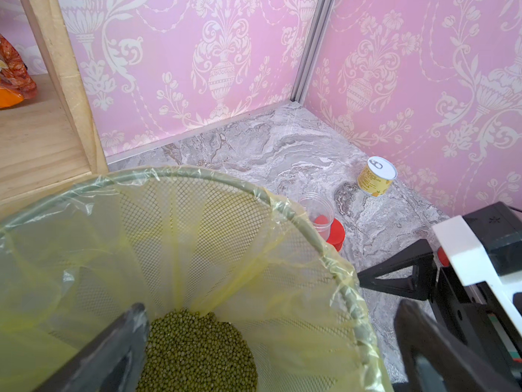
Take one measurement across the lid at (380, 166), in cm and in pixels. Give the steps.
Real size ≈ 7.5 cm
Opposite edges: (368, 159), (396, 176)
Apparent size = √((396 − 368)² + (176 − 159)²) = 33 px
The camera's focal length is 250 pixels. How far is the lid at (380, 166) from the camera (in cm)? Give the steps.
Depth = focal length × real size ÷ apparent size = 250 × 7.5 ÷ 33 = 56.8 cm
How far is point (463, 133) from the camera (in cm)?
60.7
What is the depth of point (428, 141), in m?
0.669
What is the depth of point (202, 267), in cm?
27.3
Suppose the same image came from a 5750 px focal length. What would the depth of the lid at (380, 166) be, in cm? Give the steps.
Depth = focal length × real size ÷ apparent size = 5750 × 7.5 ÷ 33 = 1306.8 cm
